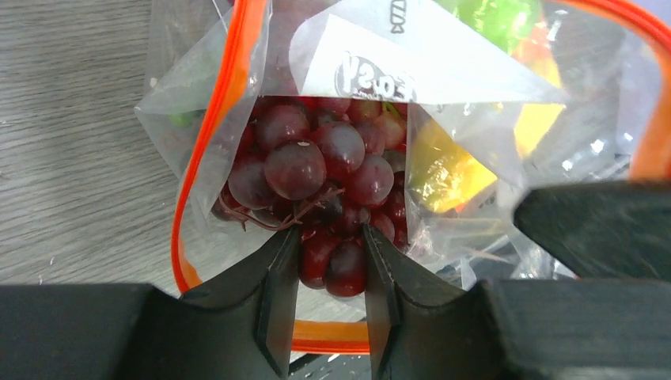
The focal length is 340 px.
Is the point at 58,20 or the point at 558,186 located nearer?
the point at 558,186

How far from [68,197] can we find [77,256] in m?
0.028

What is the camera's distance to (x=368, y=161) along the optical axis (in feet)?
0.444

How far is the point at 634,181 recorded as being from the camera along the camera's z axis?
0.079m

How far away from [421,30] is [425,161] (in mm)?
74

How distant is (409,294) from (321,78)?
0.068 m

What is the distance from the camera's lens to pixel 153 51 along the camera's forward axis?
15.6cm

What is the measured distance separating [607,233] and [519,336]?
0.068 m

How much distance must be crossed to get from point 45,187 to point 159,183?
44 millimetres

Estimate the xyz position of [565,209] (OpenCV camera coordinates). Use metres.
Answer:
(0.056, 0.005, 0.083)

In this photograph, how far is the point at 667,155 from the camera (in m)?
0.077

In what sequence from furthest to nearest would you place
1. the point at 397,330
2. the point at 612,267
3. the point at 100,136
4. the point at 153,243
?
the point at 153,243
the point at 100,136
the point at 612,267
the point at 397,330

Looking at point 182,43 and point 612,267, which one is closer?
point 612,267

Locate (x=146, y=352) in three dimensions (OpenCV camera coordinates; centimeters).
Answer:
(-1.9, 1.6, 3.3)

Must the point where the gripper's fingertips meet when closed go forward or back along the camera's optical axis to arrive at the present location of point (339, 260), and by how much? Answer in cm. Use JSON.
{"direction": "back", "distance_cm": 2.1}

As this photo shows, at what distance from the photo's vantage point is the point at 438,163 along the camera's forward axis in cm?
16.5

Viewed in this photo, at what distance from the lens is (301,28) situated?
104 mm

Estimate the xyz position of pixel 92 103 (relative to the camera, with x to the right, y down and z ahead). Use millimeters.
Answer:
(-106, -38, 148)

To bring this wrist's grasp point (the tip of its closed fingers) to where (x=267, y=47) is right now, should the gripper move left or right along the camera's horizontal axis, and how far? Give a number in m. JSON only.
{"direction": "left", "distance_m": 0.018}

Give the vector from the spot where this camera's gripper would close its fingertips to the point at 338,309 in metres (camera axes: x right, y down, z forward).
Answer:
(0.005, 0.067, 0.097)

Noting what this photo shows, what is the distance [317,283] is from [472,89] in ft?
0.284

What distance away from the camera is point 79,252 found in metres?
0.156

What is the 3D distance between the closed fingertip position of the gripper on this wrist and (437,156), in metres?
0.065

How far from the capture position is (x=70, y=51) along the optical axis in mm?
141

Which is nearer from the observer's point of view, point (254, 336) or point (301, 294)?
point (254, 336)

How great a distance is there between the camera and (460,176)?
167 mm

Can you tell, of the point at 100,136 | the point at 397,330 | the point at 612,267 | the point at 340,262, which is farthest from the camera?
the point at 100,136
